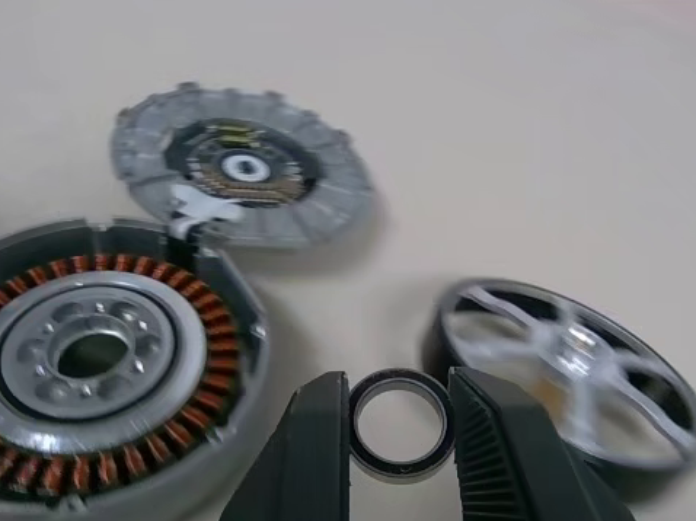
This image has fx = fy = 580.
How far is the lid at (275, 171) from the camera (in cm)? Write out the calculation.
Real size ≈ 8.8 cm
Edges: (111, 151), (368, 183)
Size in the image = √((368 − 111)² + (183 − 151)²) = 259 px
Depth = focal length × real size ÷ size in the image = 580 × 8.8 ÷ 259 = 19.7 cm
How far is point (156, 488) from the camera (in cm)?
12.8
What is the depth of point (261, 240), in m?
0.178
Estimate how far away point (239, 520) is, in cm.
6.5
